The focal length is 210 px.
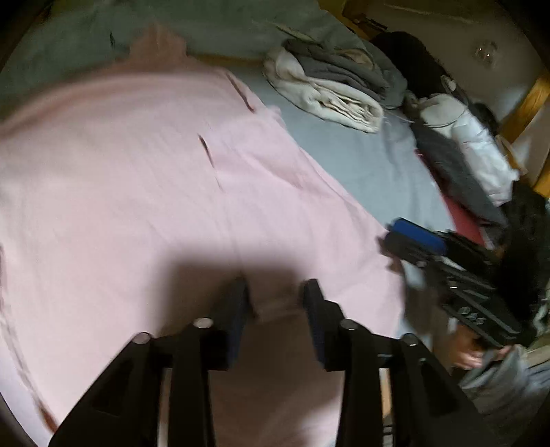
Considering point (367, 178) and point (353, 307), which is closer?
point (353, 307)

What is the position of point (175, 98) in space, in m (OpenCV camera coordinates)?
(-0.111, -0.148, 0.186)

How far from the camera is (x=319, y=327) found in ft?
0.263

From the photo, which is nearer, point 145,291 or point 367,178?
point 145,291

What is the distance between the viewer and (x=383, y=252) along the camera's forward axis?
16.8 cm

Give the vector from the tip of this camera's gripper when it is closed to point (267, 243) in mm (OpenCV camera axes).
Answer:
(-3, -25, 8)

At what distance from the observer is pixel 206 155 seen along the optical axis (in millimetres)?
158

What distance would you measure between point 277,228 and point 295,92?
226 millimetres

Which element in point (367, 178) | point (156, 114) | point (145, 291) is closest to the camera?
point (145, 291)

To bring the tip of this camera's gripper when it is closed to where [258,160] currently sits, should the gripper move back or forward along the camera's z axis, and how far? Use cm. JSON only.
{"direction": "forward", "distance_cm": 3.7}

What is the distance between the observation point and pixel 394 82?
0.420m

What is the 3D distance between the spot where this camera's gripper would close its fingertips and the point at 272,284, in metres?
0.004

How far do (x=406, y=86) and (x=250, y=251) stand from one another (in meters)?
0.672

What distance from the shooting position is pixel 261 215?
147 millimetres

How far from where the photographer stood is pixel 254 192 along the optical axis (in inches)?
6.06

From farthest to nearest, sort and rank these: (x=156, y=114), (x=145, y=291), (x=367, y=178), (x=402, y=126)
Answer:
(x=402, y=126)
(x=367, y=178)
(x=156, y=114)
(x=145, y=291)

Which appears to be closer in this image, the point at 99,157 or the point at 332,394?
the point at 332,394

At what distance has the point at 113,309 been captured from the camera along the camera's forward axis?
0.283ft

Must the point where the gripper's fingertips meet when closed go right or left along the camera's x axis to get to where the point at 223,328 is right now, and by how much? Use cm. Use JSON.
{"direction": "left", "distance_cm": 1.9}

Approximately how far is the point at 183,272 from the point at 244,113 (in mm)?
172

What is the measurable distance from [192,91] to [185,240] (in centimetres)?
19.3

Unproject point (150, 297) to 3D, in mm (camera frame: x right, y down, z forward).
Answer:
(-69, 38, 99)

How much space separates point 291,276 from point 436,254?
0.367ft

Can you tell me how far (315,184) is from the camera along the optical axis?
17.4 centimetres

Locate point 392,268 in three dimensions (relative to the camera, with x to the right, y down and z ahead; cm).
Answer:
(10.7, 3.5, 16.6)

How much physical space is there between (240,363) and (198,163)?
0.467 feet

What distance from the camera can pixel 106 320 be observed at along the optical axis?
0.082 m
